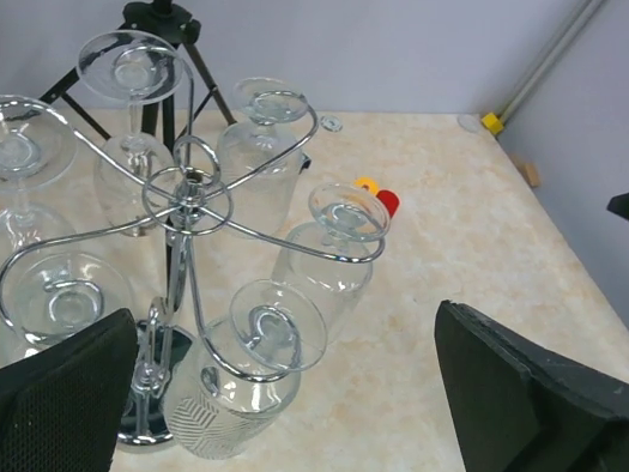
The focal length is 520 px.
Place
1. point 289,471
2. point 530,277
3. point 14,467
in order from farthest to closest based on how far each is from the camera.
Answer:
point 530,277 → point 289,471 → point 14,467

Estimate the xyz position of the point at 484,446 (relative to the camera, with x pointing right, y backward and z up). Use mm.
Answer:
(38, -115, -47)

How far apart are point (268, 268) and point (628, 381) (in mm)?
580

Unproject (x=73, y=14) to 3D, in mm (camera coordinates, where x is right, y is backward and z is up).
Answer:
(-311, -658, 285)

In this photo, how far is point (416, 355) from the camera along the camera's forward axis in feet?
2.306

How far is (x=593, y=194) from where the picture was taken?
38.64 inches

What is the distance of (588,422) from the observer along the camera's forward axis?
0.075 meters

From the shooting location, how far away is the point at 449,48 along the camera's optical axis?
3.080 feet

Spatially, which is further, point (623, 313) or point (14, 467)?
point (623, 313)

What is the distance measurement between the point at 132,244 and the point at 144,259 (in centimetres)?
2.7

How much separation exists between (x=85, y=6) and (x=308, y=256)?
53.6cm

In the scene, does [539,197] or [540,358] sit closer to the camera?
[540,358]

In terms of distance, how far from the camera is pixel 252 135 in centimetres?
36.6

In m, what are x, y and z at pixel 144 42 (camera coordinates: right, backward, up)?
(-0.117, -0.353, 0.133)

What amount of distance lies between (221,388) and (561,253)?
2.724 ft

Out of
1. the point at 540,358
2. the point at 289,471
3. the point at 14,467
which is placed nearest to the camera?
the point at 14,467

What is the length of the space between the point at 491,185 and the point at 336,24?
41.8 cm

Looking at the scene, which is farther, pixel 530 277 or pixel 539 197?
pixel 539 197

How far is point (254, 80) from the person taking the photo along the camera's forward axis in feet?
2.788

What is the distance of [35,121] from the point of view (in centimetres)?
29.2

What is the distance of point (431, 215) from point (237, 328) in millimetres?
667

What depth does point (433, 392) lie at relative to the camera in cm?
67.7

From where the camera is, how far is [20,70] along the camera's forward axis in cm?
69.0
